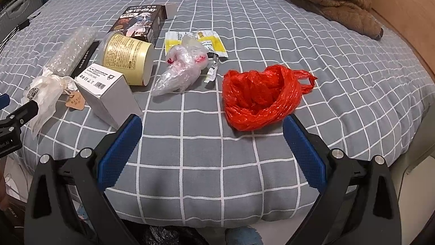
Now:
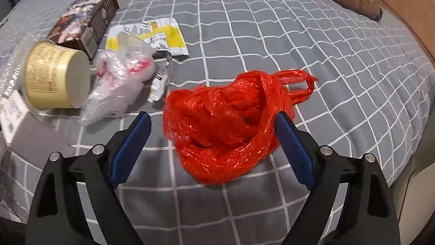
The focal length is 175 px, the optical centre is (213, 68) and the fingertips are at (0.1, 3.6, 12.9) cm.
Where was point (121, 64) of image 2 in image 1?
[189, 55]
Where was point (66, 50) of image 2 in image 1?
[142, 41]
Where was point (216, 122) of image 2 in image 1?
[254, 87]
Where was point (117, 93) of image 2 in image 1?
[186, 73]
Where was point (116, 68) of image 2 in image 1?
[186, 57]
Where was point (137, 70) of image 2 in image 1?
[198, 61]
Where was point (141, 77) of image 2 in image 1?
[200, 66]
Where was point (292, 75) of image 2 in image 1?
[299, 73]
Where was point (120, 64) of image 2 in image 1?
[188, 55]
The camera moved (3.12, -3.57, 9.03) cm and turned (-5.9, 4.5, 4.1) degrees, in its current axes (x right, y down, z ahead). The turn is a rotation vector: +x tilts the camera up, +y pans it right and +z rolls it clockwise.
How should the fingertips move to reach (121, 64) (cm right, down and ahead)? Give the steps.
Match in image 1: (189, 55)
Lens distortion: too large to triangulate
Estimated depth ~ 14.7 cm
Right of the camera ~ -8.6 cm
Down from the camera ~ -0.4 cm
From the fingertips = (right, down, depth) - fingertips = (-8.6, -0.4, 14.7) - (0.1, 3.6, 12.9) = (-8.7, -4.0, 1.8) cm
If I closed now, would that point be between the fingertips? no
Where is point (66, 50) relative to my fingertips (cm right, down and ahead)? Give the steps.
Match in image 1: (142, 41)
Lens distortion: too large to triangulate
Estimated depth ~ 13.7 cm
Right of the camera ~ -15.9 cm
Down from the camera ~ -2.0 cm
From the fingertips = (right, down, depth) - fingertips = (-15.9, -2.0, 13.7) - (0.1, 3.6, 12.9) = (-16.0, -5.6, 0.8) cm
If I closed now, would that point be between the fingertips? no
